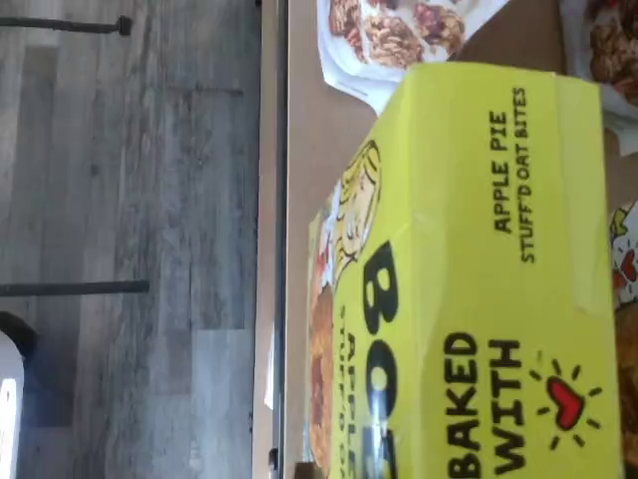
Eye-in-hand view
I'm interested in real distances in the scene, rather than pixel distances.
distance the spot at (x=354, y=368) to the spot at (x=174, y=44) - 1.04 meters.
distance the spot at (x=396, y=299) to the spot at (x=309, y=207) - 0.16 meters.
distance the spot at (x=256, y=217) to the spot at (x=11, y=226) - 0.39 meters.
